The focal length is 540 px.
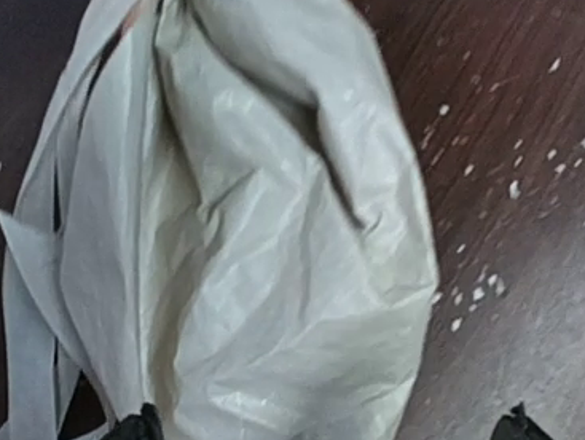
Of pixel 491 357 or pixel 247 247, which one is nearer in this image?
pixel 247 247

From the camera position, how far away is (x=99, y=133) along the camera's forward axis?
14.9 centimetres

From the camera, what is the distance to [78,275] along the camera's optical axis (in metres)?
0.161

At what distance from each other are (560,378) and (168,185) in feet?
0.544

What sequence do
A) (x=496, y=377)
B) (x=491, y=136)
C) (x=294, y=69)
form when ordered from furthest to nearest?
(x=491, y=136), (x=496, y=377), (x=294, y=69)

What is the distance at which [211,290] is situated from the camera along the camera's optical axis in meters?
0.148

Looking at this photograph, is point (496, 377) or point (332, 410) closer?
point (332, 410)

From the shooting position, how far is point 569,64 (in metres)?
0.224

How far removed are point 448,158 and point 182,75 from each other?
4.69 inches

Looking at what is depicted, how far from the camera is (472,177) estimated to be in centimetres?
21.5

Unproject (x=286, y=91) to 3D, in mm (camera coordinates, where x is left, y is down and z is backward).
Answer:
(2, -37, -152)

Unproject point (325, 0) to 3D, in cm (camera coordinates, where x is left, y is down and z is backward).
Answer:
(-1.0, -6.7, -15.5)

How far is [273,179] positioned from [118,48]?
0.197ft

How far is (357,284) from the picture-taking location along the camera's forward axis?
146 mm

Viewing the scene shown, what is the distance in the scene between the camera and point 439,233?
211mm

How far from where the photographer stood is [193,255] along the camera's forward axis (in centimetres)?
15.6

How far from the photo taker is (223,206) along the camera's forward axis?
153 millimetres

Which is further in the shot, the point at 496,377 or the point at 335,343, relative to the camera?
the point at 496,377

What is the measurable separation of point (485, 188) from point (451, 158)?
1.9cm

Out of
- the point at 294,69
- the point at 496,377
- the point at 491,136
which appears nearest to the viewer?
the point at 294,69

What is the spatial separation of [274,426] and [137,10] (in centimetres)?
13.2

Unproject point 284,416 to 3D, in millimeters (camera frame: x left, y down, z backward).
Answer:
(3, 60, -155)
